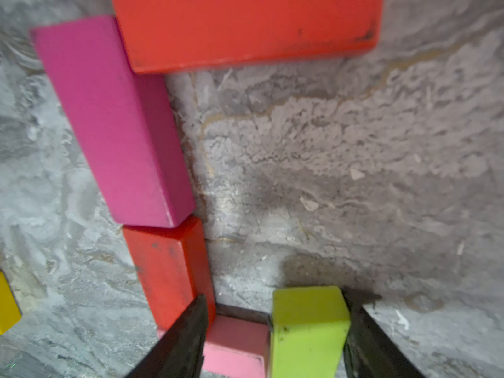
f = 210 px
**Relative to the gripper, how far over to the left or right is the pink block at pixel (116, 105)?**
5 centimetres to the left

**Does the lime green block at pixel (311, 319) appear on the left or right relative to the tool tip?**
right

